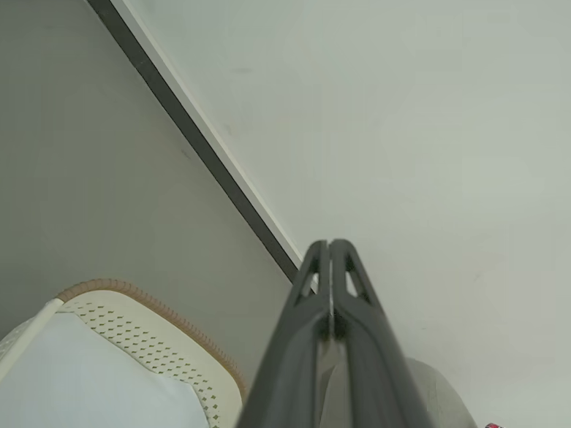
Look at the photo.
What is the direct line distance between point column 401, row 284 and point column 204, row 307? [cm] Tell me briefly.

roughly 46.8 cm

For my depth test, please say which of point column 186, row 32 and point column 453, row 302 is the farther object. Tell me briefly.

Point column 453, row 302 is the farther one.

For this image, determine the depth of point column 566, row 45. [cm] Tell me briefly.

I'd estimate 51.4 cm.

